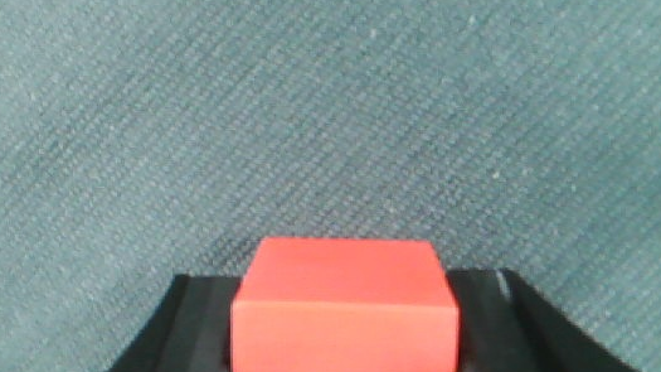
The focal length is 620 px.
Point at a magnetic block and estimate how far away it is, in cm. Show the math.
Pixel: (345, 324)
Endpoints: (232, 353), (456, 353)
Size in the image = 456 − 232 = 224 px
Physical size ≈ 3.3 cm
Distance from the camera = focal length × physical size ÷ size in the image = 620 × 3.3 ÷ 224 = 9.1 cm
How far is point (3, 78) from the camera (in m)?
0.132
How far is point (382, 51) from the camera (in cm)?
12.8
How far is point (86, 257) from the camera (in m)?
0.133
